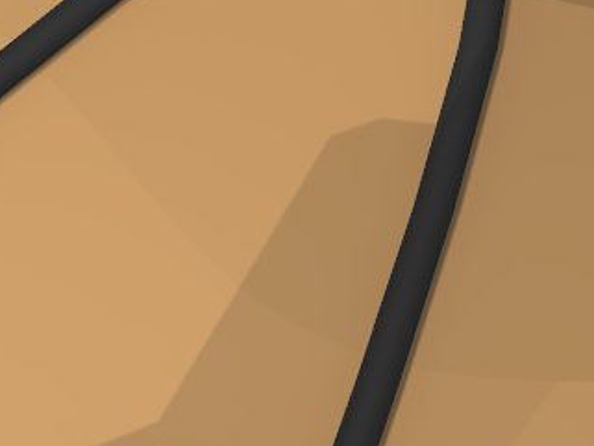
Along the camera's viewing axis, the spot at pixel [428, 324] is 12 centimeters out.
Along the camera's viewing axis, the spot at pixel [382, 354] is 12 centimeters out.
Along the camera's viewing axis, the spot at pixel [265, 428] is 12 centimeters out.
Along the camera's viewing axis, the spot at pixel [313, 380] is 12 centimeters out.
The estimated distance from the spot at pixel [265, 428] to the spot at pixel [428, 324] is 2 centimeters.
